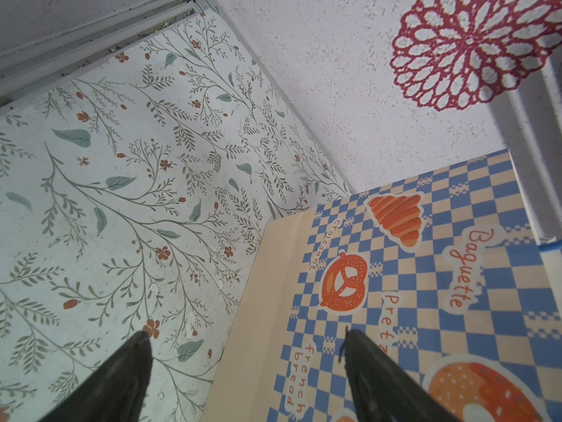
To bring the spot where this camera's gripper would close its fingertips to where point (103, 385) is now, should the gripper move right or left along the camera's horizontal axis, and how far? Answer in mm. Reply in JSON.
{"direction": "left", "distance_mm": 36}

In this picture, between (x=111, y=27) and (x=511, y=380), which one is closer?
(x=511, y=380)

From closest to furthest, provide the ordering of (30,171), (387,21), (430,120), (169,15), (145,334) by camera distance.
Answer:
(145,334) < (30,171) < (169,15) < (387,21) < (430,120)

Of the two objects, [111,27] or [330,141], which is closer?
[111,27]

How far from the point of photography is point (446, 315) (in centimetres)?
15.7

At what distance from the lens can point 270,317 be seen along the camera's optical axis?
267mm

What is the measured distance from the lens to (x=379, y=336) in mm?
177

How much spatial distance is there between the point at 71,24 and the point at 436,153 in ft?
2.17

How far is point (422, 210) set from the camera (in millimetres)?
210

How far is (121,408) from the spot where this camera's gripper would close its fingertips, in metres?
0.04

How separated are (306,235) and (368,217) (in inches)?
3.33

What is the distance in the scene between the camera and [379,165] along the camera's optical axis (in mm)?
597

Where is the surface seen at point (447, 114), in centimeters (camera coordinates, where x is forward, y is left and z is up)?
(48.2, -30.5, 16.9)

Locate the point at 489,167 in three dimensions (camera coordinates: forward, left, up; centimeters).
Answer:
(19.6, -15.2, 3.0)

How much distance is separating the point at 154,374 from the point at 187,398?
4.8 cm

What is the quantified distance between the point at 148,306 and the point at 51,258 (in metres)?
0.10

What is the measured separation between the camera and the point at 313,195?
0.49 meters

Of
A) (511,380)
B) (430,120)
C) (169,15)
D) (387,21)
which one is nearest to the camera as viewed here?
(511,380)

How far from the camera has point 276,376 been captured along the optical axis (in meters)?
0.22

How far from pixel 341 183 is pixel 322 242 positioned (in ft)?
1.09

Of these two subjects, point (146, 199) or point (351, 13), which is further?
point (351, 13)

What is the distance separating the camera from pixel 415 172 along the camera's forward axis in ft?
1.92

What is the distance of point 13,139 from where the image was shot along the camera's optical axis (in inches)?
7.44

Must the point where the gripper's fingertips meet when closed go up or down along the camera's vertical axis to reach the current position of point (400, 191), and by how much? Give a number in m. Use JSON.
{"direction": "up", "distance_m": 0.068}

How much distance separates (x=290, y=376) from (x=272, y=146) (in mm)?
340

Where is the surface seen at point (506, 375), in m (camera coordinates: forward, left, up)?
(0.129, -0.107, -0.074)

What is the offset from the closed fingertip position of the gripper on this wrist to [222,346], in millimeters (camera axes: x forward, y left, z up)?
(195, 61, -109)
